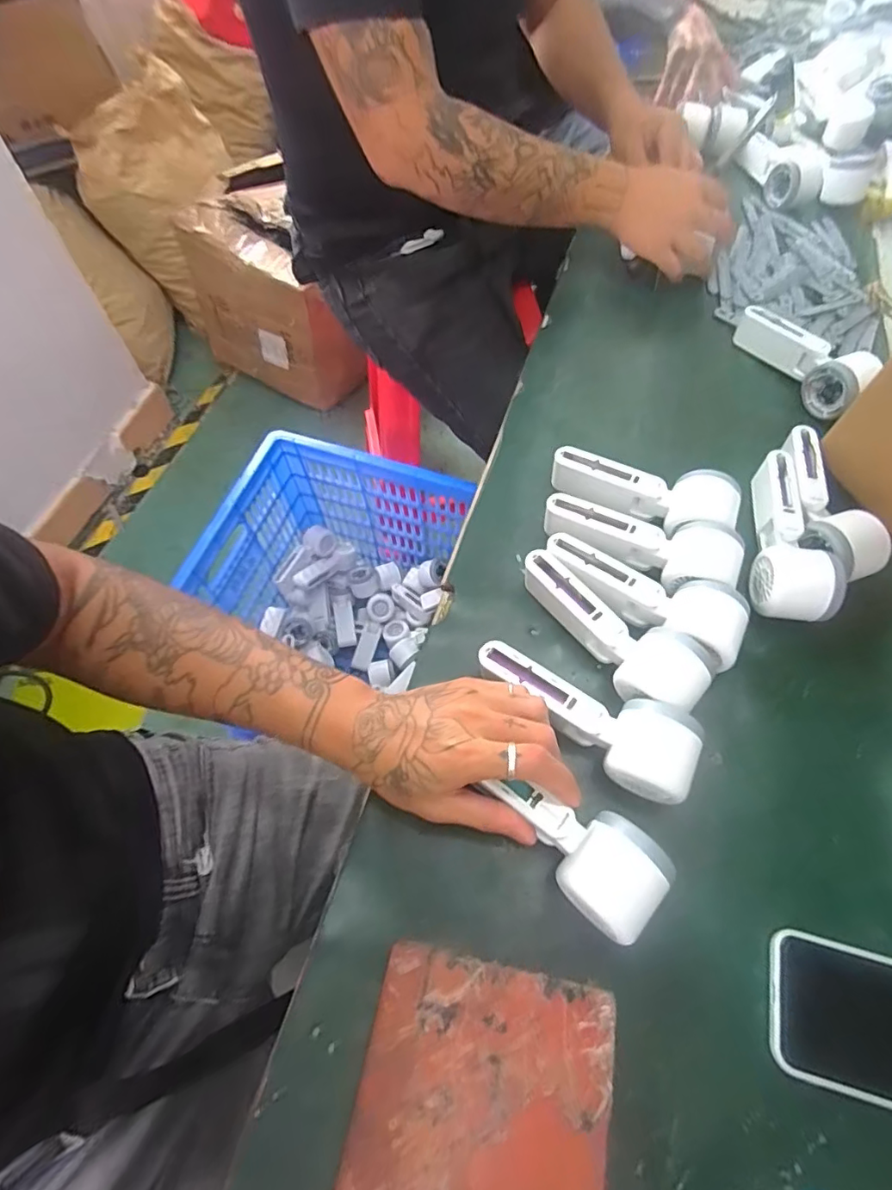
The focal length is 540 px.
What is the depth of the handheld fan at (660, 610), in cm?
43.3
